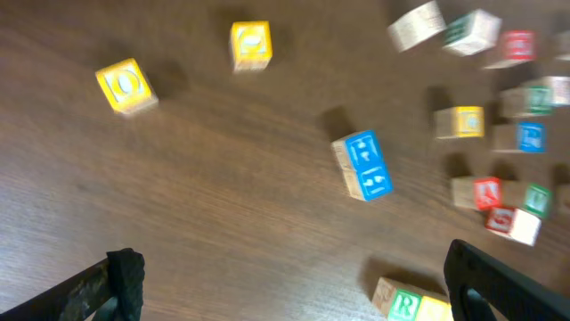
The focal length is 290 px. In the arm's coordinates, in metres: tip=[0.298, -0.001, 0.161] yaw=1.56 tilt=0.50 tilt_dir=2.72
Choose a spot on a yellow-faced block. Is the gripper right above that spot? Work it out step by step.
Yellow-faced block: pixel (469, 123)
Where the gripper would land: (242, 197)
Offset right in the image ≈ 0.224 m
Offset up in the image ≈ 0.073 m
Image right, in the arm's axes = (cos(yaw), sin(yaw)) = (cos(1.56), sin(1.56)) = (0.011, 1.000)
Image up, in the arm's axes = (-sin(yaw), cos(yaw)) = (-1.000, 0.011)
Move = offset right * image right + offset up * image up = 0.224 * (0.011, 1.000) + 0.073 * (-1.000, 0.011) = (-0.071, 0.225) m
Goal = tip + move = (0.298, -0.001) + (-0.071, 0.225) = (0.227, 0.224) m
Distance to move = sqrt((-0.071)^2 + 0.225^2) = 0.236 m
Lined up (within 0.02 m)? 0.236 >= 0.02, so no
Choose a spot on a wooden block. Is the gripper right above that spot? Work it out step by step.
Wooden block: pixel (472, 35)
Where the gripper would land: (242, 197)
Offset right in the image ≈ 0.228 m
Offset up in the image ≈ 0.163 m
Image right, in the arm's axes = (cos(yaw), sin(yaw)) = (cos(1.56), sin(1.56)) = (0.011, 1.000)
Image up, in the arm's axes = (-sin(yaw), cos(yaw)) = (-1.000, 0.011)
Move = offset right * image right + offset up * image up = 0.228 * (0.011, 1.000) + 0.163 * (-1.000, 0.011) = (-0.160, 0.230) m
Goal = tip + move = (0.298, -0.001) + (-0.160, 0.230) = (0.138, 0.229) m
Distance to move = sqrt((-0.160)^2 + 0.230^2) = 0.280 m
Lined up (within 0.02 m)? 0.280 >= 0.02, so no
